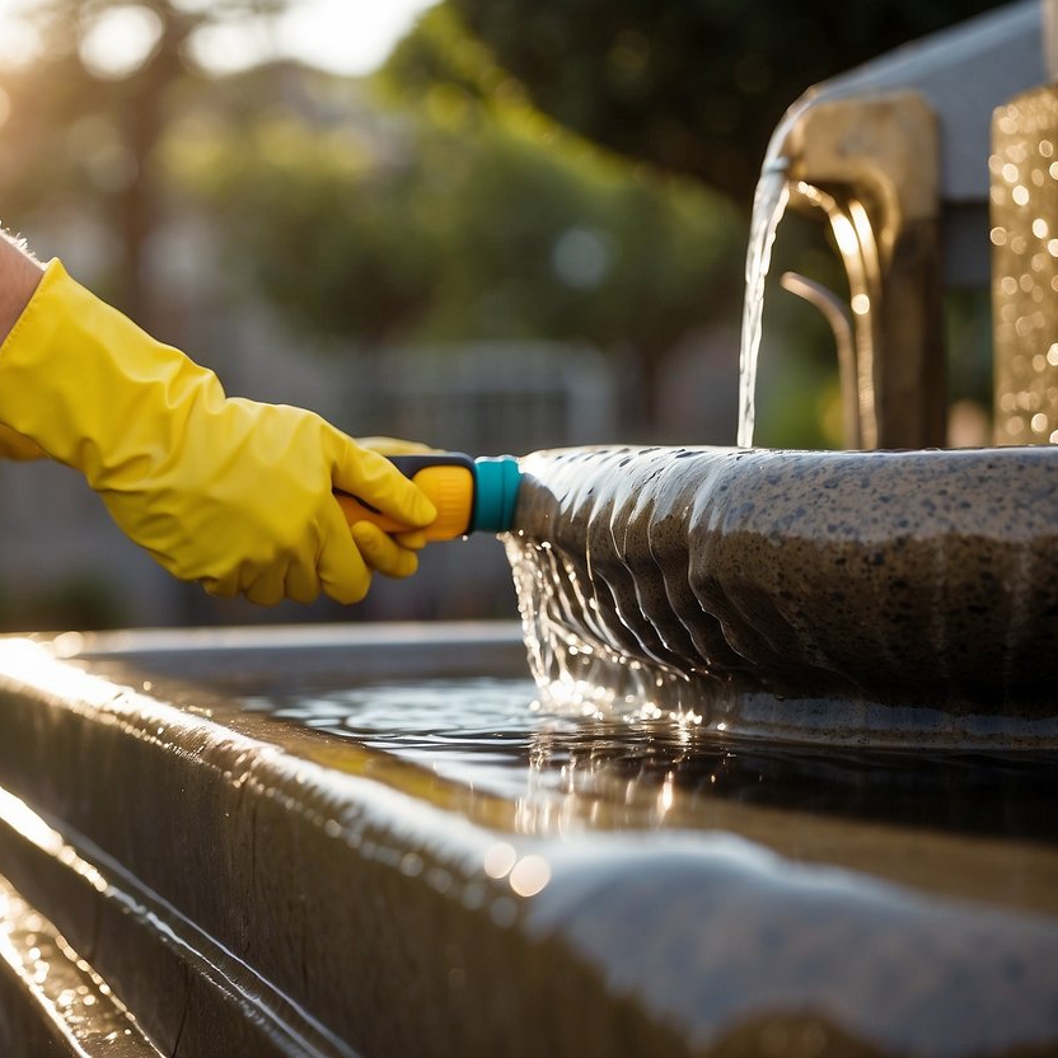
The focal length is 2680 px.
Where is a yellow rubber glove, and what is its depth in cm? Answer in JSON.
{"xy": [191, 455], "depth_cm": 140.4}
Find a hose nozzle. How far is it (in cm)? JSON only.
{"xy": [453, 494], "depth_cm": 148.2}
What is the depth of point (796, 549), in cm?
125.1
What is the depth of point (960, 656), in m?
1.270
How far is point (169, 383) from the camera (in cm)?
141.5
